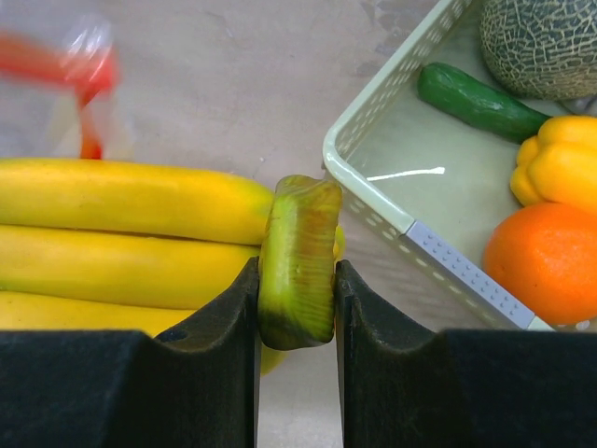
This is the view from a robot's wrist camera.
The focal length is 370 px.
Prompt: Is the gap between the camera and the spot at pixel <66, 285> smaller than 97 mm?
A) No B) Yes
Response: A

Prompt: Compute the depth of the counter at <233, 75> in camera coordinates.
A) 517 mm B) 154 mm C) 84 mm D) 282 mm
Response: D

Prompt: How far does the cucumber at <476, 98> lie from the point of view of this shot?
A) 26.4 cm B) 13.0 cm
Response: A

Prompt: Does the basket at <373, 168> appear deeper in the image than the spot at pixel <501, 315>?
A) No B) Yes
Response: B

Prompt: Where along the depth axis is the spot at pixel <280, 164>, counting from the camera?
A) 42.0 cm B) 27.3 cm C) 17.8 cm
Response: B

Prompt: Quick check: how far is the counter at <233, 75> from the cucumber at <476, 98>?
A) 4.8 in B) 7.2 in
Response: B

